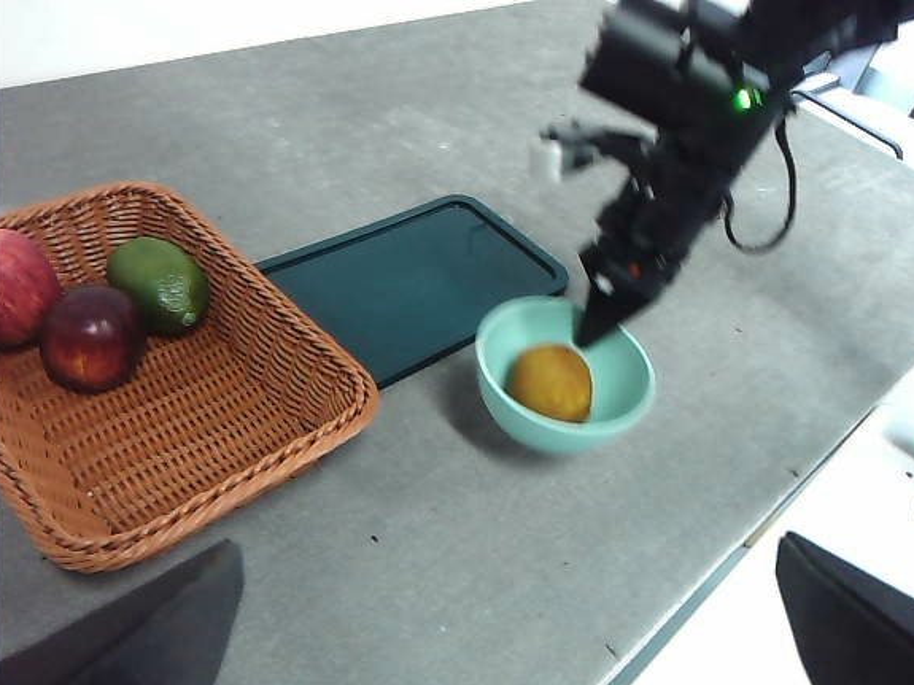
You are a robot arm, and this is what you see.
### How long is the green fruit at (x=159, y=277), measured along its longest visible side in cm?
The overall length of the green fruit at (x=159, y=277) works out to 7.2 cm.

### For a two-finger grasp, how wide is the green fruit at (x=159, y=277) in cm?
For the green fruit at (x=159, y=277), the width is 4.7 cm.

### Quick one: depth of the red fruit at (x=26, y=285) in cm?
The red fruit at (x=26, y=285) is at a depth of 45.6 cm.

